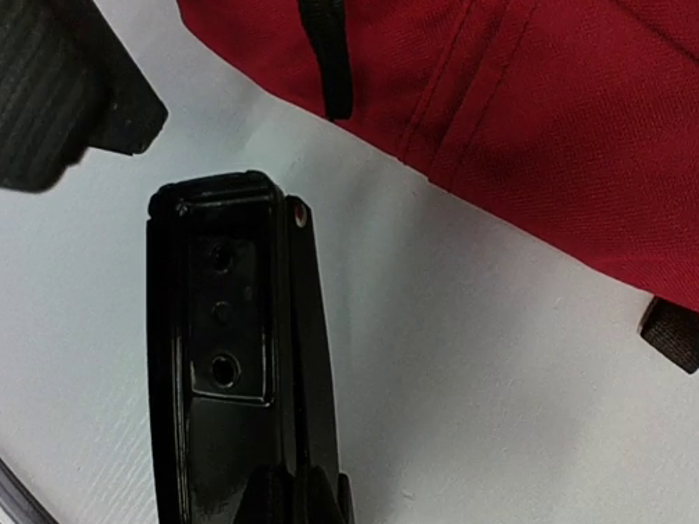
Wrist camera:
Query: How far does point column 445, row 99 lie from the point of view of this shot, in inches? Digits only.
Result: 5.1
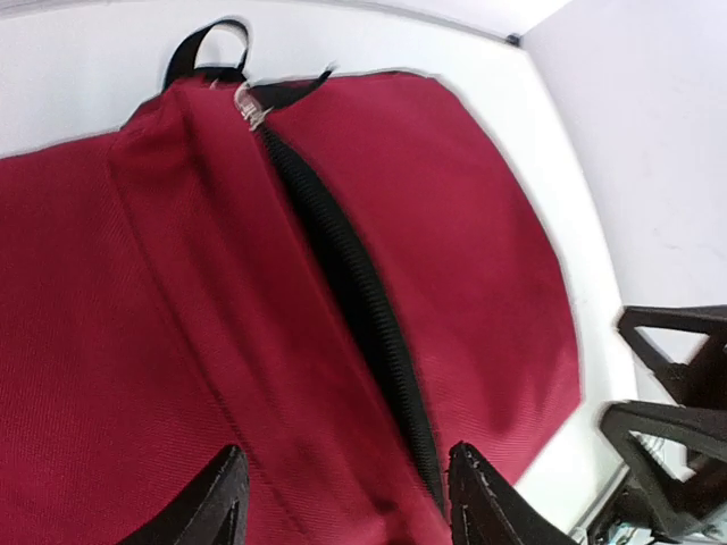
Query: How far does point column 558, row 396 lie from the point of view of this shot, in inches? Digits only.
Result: 6.7
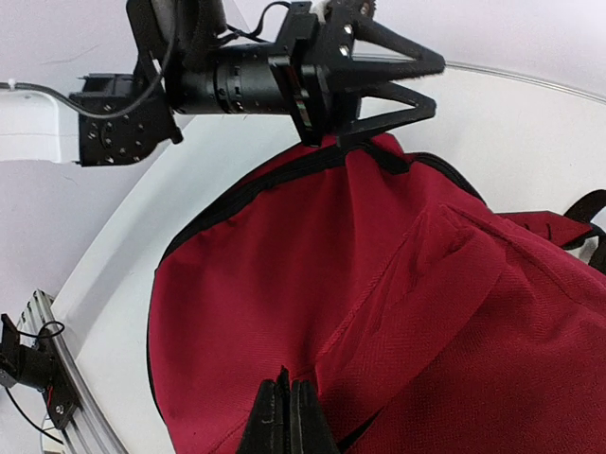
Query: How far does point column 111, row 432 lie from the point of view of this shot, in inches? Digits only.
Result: 12.2
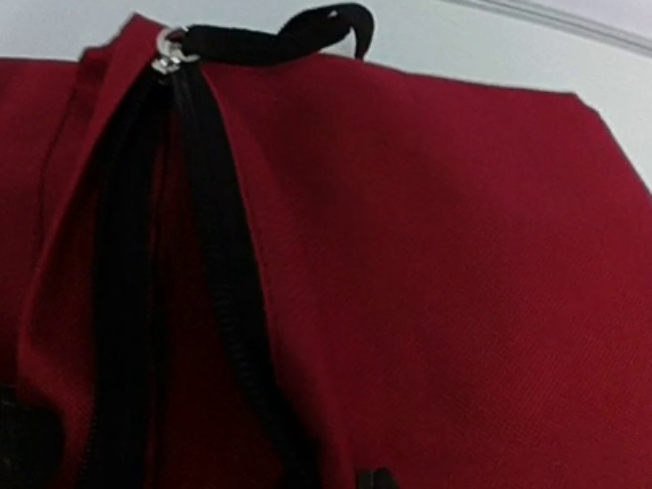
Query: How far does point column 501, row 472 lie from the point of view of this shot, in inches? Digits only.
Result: 4.6
